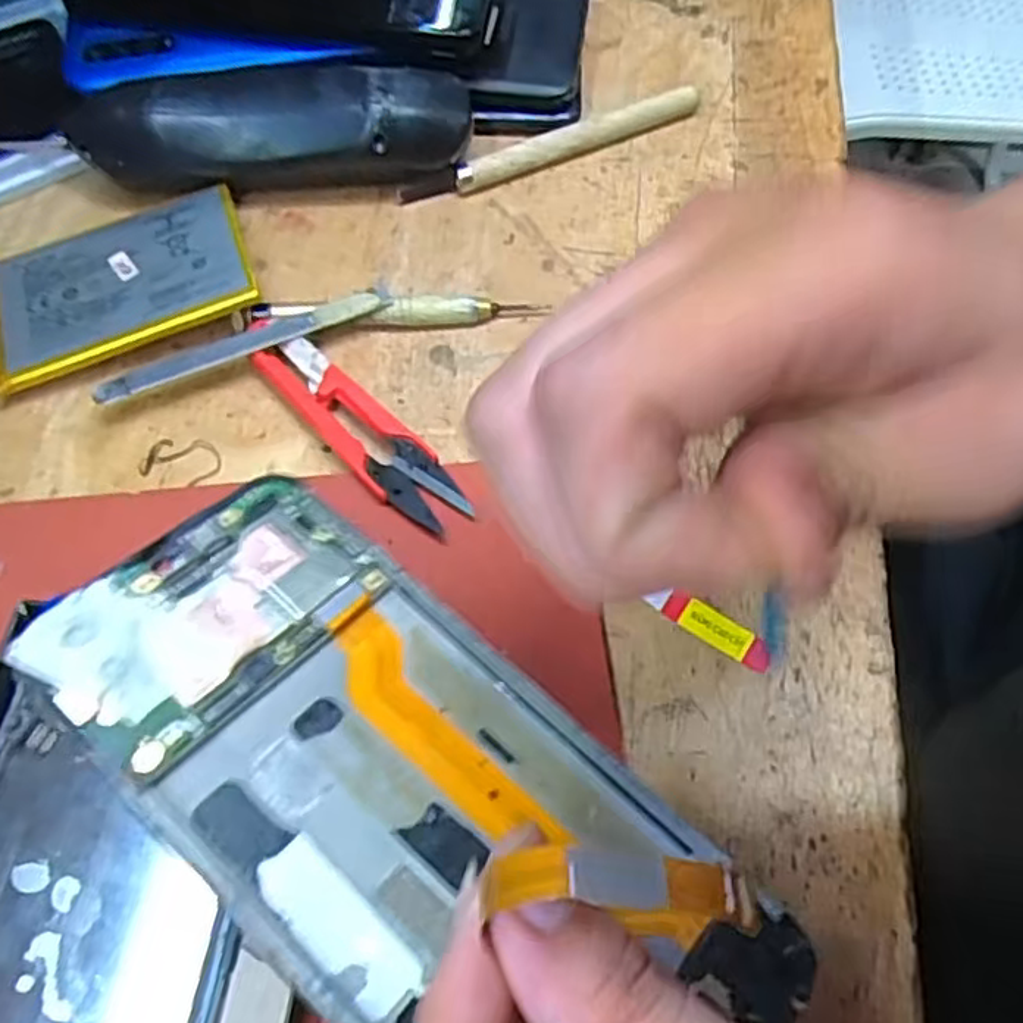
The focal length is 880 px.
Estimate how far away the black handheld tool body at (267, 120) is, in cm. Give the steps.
Opposite edges: (65, 138), (472, 115)
Real size ≈ 15.2 cm
Size in pixels = sqrt((472 - 65)^2 + (138 - 115)^2) = 408 px
Depth = focal length * real size / size in pixels = 880 * 15.2 / 408 = 32.8 cm
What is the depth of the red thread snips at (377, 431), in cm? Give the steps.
Opposite edges: (258, 351), (444, 539)
Real size ≈ 8.7 cm
Size in pixels = sqrt((444 - 258)^2 + (539 - 351)^2) = 264 px
Depth = focal length * real size / size in pixels = 880 * 8.7 / 264 = 29.0 cm
